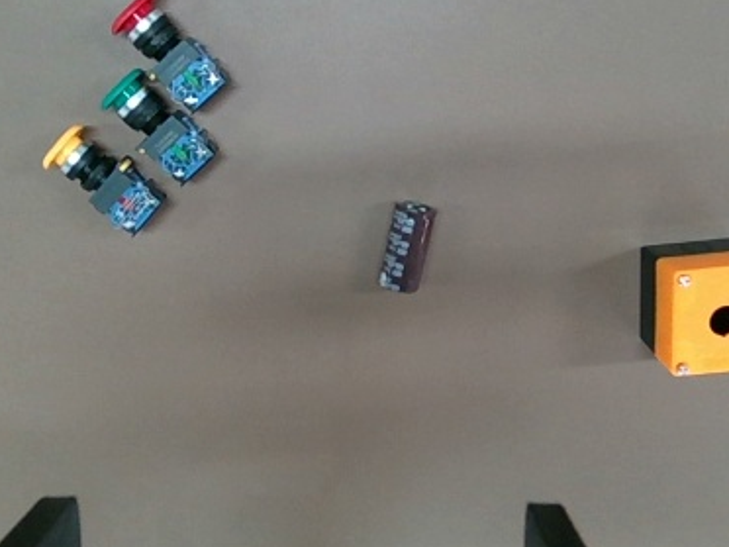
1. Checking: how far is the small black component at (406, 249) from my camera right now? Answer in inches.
21.1
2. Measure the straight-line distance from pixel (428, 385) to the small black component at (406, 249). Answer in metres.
0.123
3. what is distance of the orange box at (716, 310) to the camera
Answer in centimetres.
52.7
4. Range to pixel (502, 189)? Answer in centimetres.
55.0
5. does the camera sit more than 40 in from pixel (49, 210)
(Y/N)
N
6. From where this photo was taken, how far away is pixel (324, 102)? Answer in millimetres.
529
